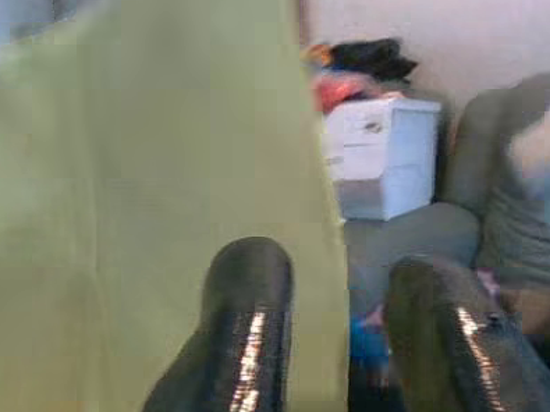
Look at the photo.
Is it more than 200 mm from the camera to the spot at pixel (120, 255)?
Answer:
no
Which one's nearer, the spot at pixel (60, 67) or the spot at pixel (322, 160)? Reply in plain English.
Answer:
Should be the spot at pixel (322, 160).
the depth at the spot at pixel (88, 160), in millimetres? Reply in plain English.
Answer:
148 mm or so.
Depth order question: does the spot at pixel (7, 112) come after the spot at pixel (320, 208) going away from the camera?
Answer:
yes
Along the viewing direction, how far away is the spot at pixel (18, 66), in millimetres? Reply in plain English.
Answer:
About 155 mm.
